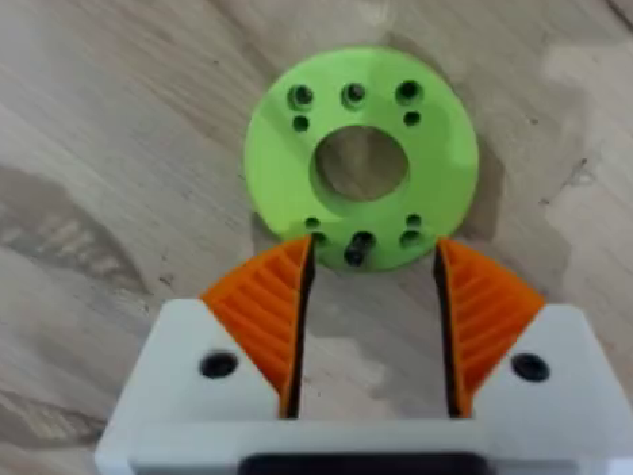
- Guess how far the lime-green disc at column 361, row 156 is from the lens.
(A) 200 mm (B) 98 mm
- (A)
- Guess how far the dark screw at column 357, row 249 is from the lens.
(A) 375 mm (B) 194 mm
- (B)
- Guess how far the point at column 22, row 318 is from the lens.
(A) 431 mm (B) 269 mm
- (B)
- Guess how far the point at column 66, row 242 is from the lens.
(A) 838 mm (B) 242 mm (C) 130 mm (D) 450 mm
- (B)
